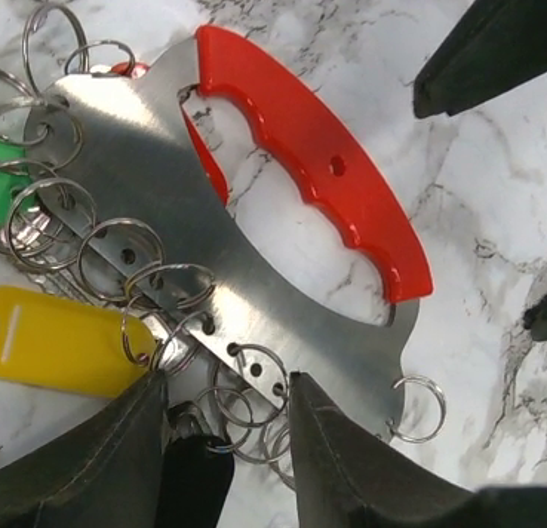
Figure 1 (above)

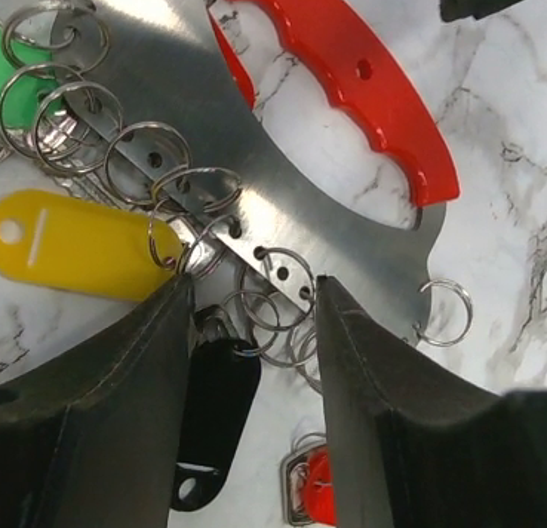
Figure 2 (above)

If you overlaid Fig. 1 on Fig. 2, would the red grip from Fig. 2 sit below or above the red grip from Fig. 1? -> above
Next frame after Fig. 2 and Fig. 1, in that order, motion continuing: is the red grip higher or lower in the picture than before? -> lower
